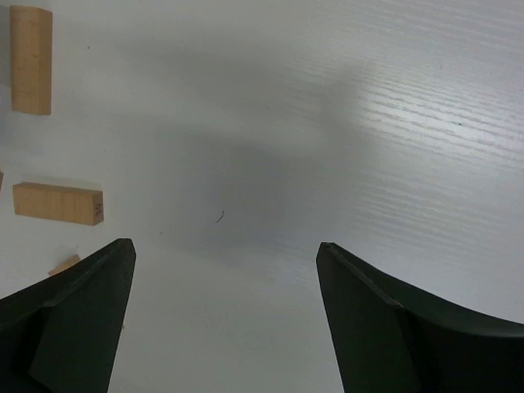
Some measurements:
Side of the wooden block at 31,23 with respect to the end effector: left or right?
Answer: left
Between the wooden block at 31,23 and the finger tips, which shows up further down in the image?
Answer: the finger tips
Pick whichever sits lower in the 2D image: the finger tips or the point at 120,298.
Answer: the point at 120,298
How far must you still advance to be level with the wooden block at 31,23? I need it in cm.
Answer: approx. 18.8 cm
